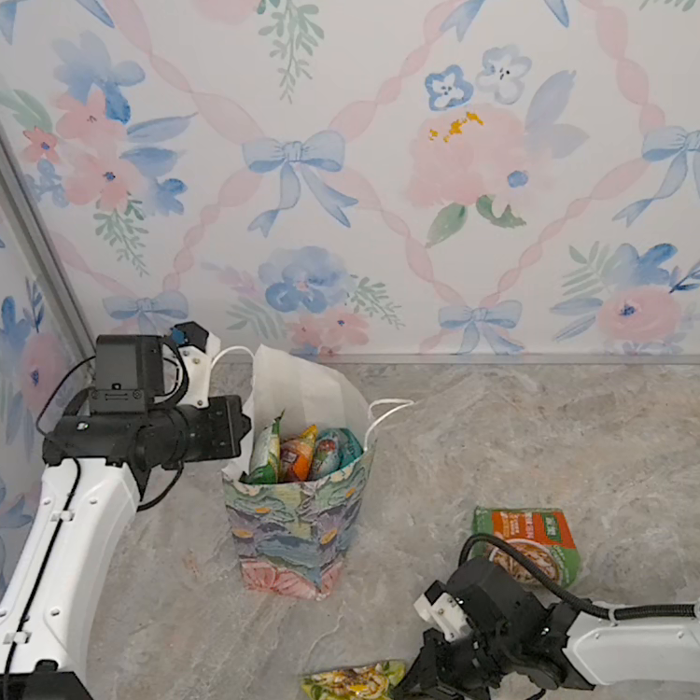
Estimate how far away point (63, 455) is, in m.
0.551
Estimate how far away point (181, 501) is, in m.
1.049
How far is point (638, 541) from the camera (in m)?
1.010
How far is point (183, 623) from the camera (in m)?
0.928
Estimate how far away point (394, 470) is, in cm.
108.4
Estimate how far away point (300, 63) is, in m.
0.892
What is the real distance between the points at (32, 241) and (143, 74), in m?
0.311
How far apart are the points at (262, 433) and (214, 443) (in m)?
0.159
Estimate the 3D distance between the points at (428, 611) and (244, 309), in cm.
61.7
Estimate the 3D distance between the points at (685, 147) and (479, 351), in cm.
45.7
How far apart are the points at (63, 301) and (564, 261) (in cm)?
81.1
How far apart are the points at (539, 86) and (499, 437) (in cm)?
50.9
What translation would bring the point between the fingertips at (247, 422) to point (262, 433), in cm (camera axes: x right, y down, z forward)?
0.8, 1.3, 5.6
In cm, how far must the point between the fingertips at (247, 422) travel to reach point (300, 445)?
9.6
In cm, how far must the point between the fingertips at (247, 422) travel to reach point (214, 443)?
10.5
